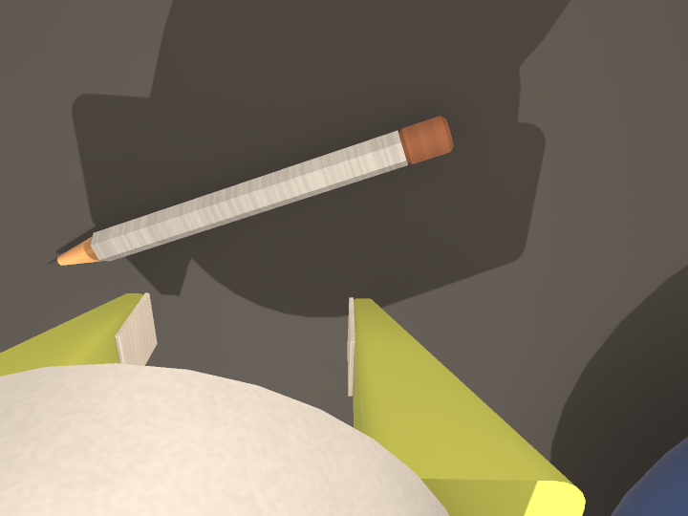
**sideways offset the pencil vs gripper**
5 mm to the right.

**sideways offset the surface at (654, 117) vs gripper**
99 mm to the right.

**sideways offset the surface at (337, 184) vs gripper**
23 mm to the right.

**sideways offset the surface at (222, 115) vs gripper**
6 mm to the left.

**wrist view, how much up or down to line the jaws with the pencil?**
34 mm up.

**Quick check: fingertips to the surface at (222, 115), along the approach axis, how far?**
15 mm.

